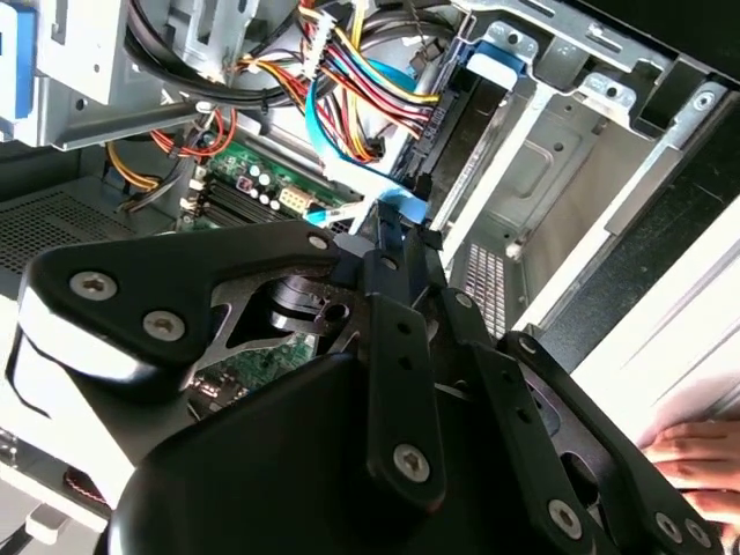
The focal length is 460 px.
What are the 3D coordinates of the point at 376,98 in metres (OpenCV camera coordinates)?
(0.003, -0.063, 0.163)

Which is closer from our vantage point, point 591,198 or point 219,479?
point 219,479

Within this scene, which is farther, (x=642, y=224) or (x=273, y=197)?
(x=273, y=197)

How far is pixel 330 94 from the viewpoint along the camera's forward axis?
0.919 feet

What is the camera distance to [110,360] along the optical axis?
66 millimetres

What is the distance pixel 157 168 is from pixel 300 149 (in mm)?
128

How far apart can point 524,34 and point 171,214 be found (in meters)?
0.335

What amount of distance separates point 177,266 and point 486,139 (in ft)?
0.418

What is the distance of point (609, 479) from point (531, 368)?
0.029 metres

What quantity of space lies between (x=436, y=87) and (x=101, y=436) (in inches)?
5.86

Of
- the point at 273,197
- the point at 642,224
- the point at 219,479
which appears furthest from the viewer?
the point at 273,197

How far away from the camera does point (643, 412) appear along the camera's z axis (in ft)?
1.228

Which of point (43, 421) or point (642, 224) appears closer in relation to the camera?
point (43, 421)

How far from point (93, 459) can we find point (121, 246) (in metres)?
0.035

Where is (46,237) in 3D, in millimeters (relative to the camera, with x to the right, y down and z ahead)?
(-225, -26, 317)

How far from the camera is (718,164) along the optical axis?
135mm

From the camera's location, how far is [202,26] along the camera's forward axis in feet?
0.880

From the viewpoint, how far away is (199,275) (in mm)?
83

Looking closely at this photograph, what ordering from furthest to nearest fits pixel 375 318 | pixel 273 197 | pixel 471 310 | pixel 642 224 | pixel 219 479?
pixel 273 197 → pixel 642 224 → pixel 471 310 → pixel 375 318 → pixel 219 479

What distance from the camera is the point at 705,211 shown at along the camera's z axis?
141 mm

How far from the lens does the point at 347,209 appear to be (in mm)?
287

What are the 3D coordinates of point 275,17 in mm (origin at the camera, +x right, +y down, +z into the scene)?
(-63, -174, 308)

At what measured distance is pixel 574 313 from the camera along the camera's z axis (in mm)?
167
